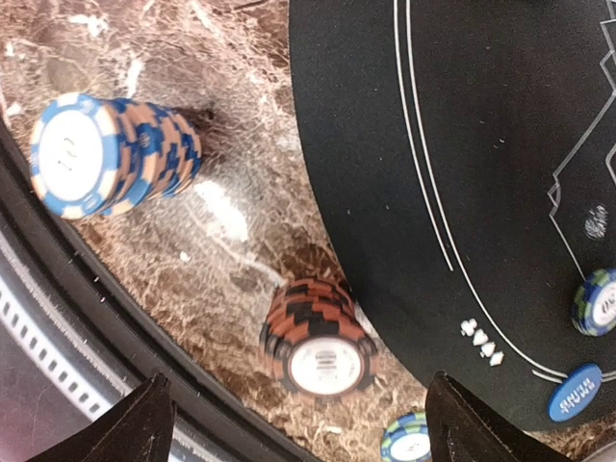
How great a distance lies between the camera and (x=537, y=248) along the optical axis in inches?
5.29

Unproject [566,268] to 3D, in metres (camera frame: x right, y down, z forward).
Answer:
(0.143, 0.019, 0.135)

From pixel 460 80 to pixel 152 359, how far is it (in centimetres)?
21.2

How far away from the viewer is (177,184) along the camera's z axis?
5.07 inches

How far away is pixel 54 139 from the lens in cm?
8.1

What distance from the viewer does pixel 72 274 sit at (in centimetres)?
15.8

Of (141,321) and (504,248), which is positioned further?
(141,321)

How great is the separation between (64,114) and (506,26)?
0.588 feet

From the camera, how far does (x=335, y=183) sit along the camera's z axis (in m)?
0.134

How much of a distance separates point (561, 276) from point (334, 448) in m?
0.168

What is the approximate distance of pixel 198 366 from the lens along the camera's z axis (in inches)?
6.54

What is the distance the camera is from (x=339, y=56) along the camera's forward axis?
12.1cm

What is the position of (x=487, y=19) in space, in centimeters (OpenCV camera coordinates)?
(8.4, -9.5, 11.0)

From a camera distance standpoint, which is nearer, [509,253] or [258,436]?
[509,253]

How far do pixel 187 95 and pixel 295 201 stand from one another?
6.8 centimetres

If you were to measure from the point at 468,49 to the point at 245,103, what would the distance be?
0.100 metres

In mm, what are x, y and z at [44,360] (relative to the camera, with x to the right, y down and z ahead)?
(-184, 93, 177)

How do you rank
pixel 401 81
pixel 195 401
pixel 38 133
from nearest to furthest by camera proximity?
pixel 38 133 < pixel 401 81 < pixel 195 401

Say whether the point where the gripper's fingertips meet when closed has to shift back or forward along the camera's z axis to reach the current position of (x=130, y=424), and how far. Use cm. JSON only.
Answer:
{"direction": "back", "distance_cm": 2.8}

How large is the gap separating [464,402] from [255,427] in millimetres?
146

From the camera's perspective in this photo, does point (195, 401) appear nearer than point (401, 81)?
No

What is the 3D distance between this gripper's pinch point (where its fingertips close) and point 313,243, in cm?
6.9

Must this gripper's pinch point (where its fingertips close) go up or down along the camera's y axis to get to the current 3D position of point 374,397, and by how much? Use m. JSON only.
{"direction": "down", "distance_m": 0.040}

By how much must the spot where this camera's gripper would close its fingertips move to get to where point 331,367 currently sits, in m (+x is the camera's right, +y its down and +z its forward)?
(0.011, -0.004, 0.016)

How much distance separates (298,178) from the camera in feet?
0.450

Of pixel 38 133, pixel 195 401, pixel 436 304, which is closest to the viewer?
pixel 38 133

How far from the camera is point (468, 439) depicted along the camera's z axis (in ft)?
0.215
